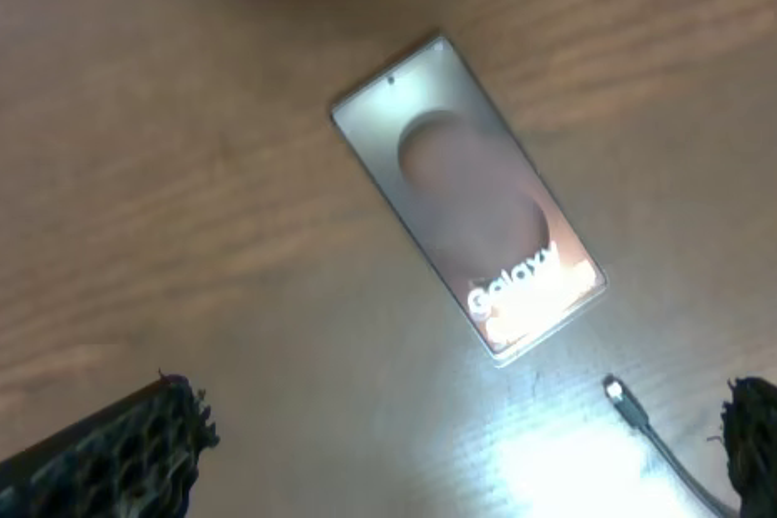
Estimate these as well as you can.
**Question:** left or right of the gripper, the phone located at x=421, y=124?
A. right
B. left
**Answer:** B

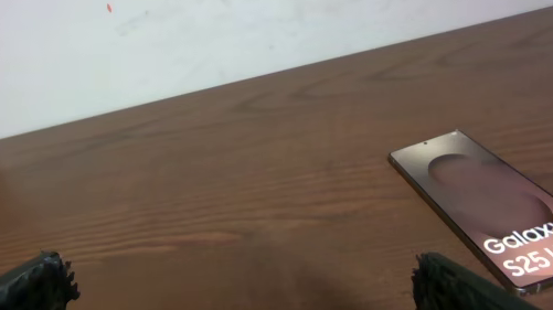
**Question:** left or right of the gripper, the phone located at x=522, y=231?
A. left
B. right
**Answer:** B

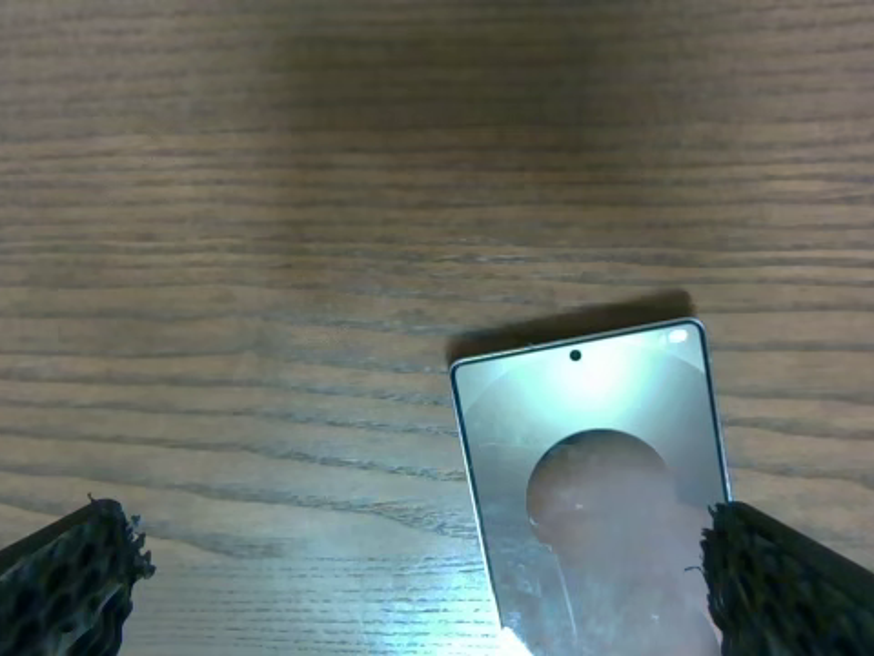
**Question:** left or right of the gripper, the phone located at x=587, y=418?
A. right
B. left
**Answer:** A

